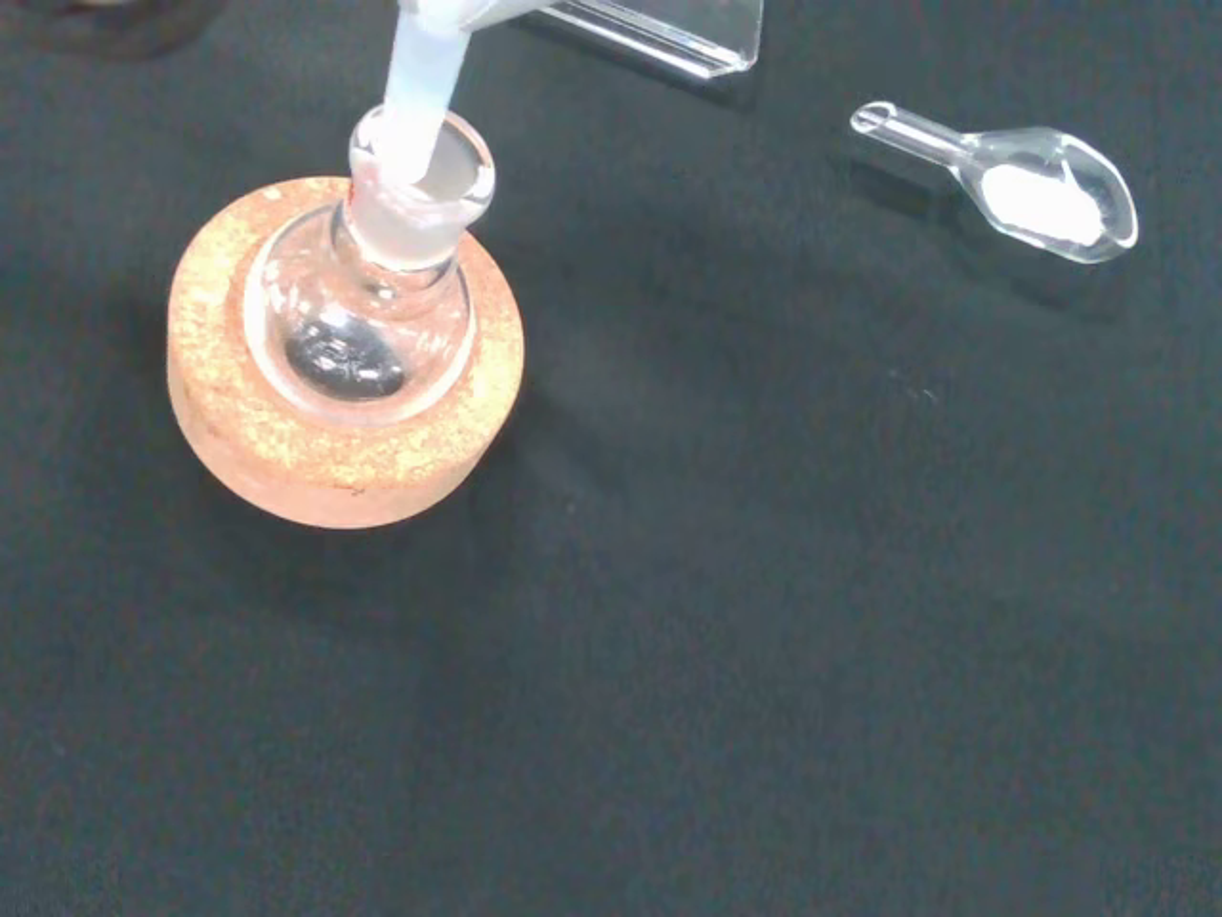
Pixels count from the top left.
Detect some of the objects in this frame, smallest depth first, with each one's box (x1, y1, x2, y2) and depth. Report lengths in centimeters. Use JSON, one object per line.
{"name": "round cork ring", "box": [168, 178, 525, 529], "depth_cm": 24.8}
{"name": "clear glass flask", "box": [244, 107, 495, 426], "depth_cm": 24.8}
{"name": "glass weighing funnel", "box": [852, 101, 1138, 264], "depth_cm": 39.3}

